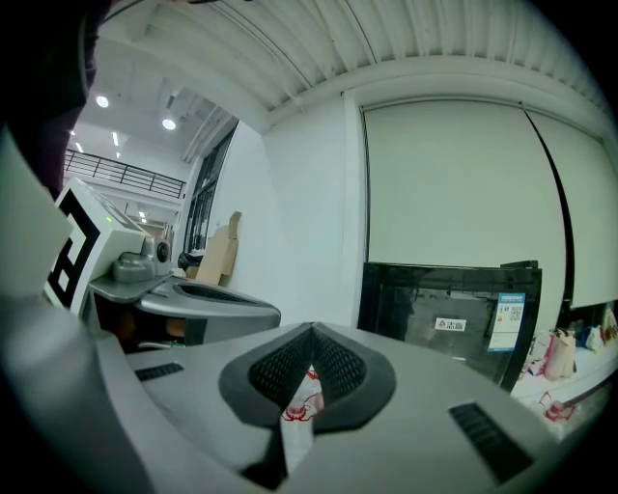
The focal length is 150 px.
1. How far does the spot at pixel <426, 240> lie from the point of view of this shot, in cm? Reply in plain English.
The spot at pixel <426, 240> sits 77.1 cm from the camera.
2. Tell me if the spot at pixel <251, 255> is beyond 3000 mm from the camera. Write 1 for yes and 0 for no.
0
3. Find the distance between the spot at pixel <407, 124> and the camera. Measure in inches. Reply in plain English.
The depth of the spot at pixel <407, 124> is 33.9 in.
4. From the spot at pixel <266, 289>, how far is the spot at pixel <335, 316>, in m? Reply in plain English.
A string stretched from the spot at pixel <266, 289> to the spot at pixel <335, 316> would measure 0.632 m.
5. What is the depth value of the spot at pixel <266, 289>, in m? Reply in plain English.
Seen from the camera, the spot at pixel <266, 289> lies at a depth of 1.188 m.
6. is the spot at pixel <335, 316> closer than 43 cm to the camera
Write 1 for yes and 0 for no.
0
